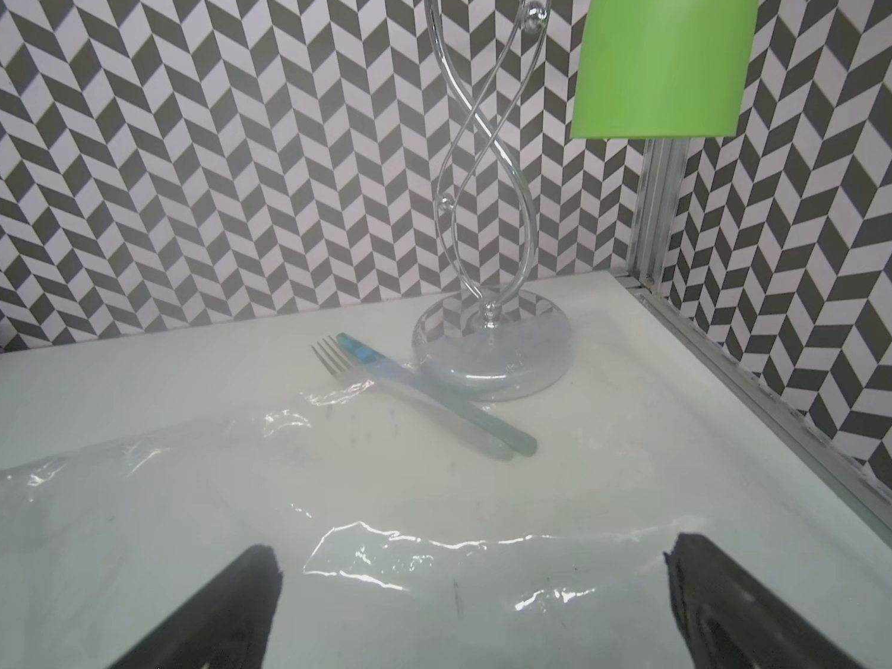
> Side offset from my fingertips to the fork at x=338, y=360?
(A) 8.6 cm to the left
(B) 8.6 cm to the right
(A) 8.6 cm to the left
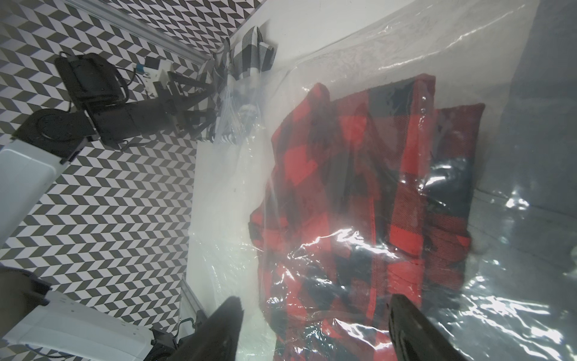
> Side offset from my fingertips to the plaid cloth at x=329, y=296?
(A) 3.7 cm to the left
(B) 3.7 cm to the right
(B) 3.7 cm to the right
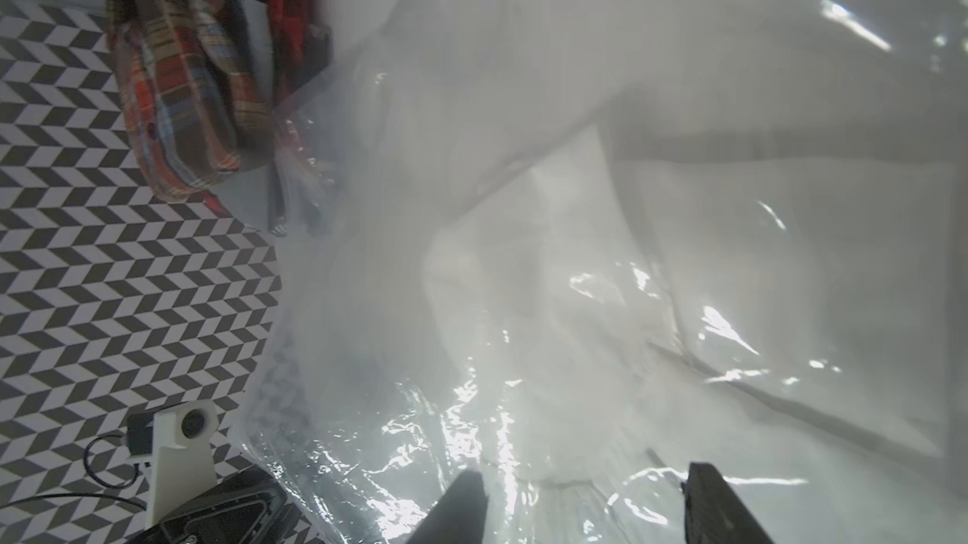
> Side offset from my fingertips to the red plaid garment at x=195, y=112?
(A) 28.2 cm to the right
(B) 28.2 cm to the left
(B) 28.2 cm to the left
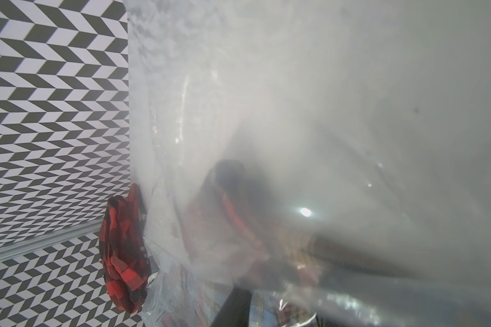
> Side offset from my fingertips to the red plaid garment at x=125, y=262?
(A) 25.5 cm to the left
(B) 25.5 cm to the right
(A) 25.5 cm to the left
